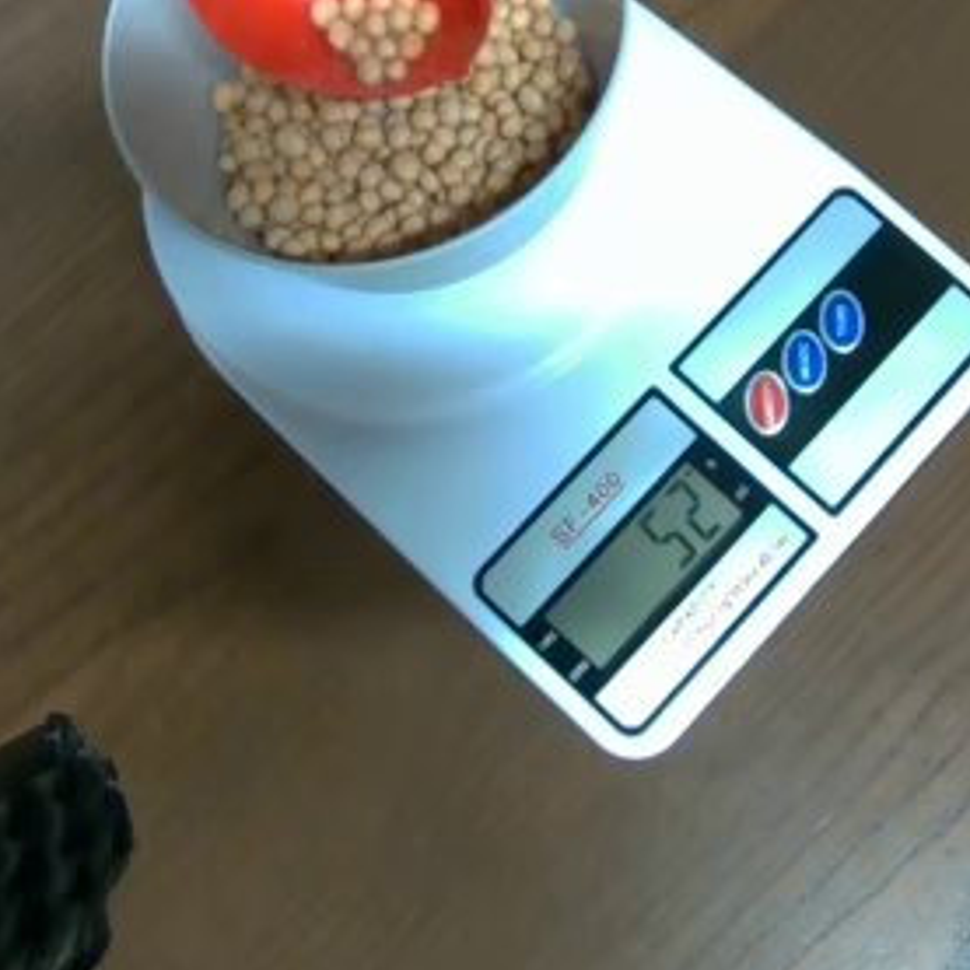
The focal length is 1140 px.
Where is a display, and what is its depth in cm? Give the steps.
Pixel: (670, 537)
Edges: (570, 643), (717, 488)
Span in pixels = √((717 - 570)² + (643 - 488)²) = 214 px
Physical span ≈ 5.2 cm
Distance from the camera = focal length · physical span / span in pixels = 1140 · 5.2 / 214 = 27.7 cm
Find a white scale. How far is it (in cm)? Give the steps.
Pixel: (625, 421)
Edges: (368, 517), (752, 91)
Span in pixels = √((752 - 368)² + (517 - 91)²) = 574 px
Physical span ≈ 15.1 cm
Distance from the camera = focal length · physical span / span in pixels = 1140 · 15.1 / 574 = 30.0 cm
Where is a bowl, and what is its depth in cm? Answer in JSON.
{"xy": [166, 64], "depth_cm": 26.8}
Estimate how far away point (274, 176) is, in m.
0.279
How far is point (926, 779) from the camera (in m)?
0.278
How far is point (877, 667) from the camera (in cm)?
28.6
